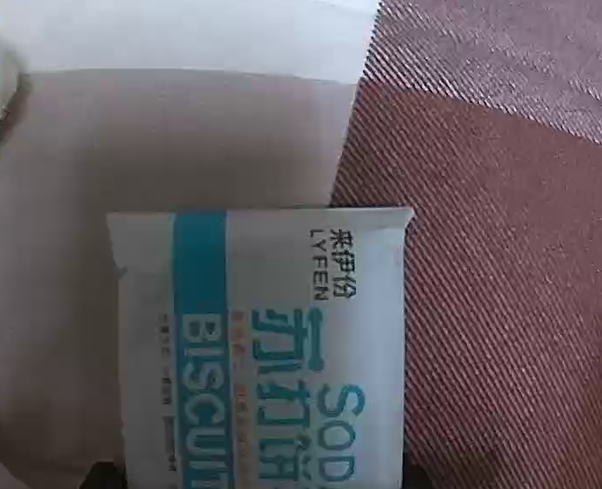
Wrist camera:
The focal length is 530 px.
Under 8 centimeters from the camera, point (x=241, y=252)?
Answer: No.
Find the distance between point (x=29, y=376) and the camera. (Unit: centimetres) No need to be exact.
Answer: 11 centimeters.
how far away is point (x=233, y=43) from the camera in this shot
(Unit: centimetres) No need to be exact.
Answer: 12 centimeters.
